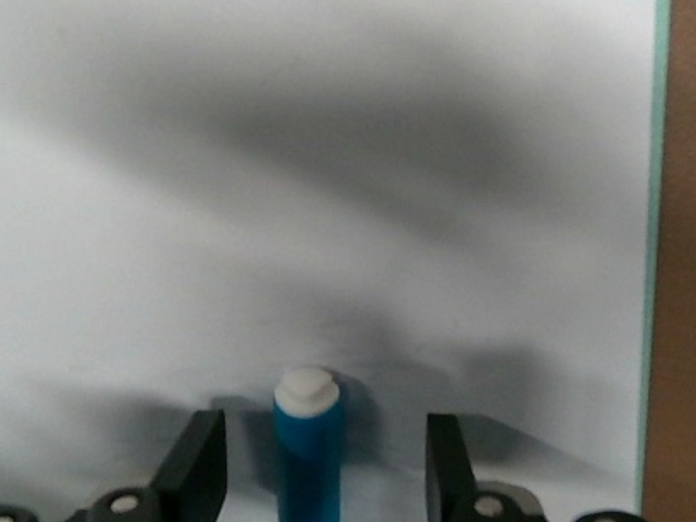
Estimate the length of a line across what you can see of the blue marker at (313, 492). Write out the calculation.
Actual size ≈ 1.5 cm
Endpoints: (277, 492), (340, 492)
Apparent size = 340 − 277 = 63 px
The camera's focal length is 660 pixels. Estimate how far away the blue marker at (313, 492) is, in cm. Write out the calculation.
Distance = focal length × actual size ÷ apparent size = 660 × 1.5 ÷ 63 = 15.7 cm
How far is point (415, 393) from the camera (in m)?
0.16
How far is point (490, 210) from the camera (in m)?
0.15
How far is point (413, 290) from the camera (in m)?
0.15
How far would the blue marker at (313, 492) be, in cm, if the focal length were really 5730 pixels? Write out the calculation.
Distance = focal length × actual size ÷ apparent size = 5730 × 1.5 ÷ 63 = 136.4 cm
